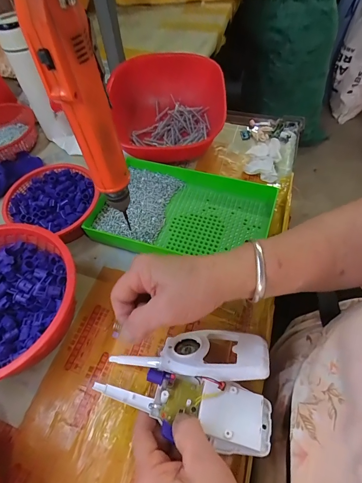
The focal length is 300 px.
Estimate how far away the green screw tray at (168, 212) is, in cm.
42.0
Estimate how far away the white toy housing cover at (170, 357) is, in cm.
31.2
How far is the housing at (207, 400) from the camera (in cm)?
27.8
